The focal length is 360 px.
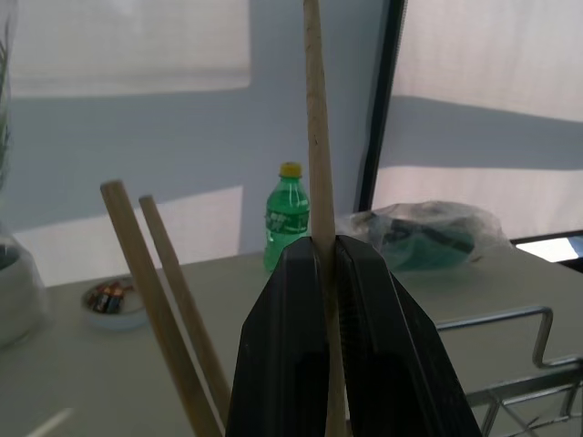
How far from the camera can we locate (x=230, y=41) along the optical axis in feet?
2.119

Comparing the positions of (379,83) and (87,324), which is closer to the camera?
(87,324)

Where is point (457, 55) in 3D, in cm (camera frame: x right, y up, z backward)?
(41.7, 41.9, -88.4)

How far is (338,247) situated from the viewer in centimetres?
9.1

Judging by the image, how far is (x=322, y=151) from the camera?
0.099m

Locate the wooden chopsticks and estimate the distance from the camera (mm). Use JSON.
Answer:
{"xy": [315, 173], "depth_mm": 99}

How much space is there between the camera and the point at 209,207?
741mm

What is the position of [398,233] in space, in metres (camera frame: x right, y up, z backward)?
(0.155, -0.016, -0.518)

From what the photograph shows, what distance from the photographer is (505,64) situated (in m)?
0.947

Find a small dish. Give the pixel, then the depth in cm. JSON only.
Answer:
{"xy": [115, 301], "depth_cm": 41.9}

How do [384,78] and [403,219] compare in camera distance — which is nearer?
[403,219]

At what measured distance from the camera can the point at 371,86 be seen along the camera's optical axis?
2.778ft

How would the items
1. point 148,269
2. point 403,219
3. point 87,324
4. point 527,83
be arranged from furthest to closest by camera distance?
point 527,83 > point 403,219 > point 87,324 > point 148,269

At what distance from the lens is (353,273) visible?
7.5cm

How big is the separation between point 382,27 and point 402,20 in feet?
0.146

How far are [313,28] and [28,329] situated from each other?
0.403 metres

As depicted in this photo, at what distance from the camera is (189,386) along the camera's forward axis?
0.401 ft

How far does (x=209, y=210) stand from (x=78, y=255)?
249 millimetres

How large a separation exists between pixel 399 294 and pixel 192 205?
68.5cm
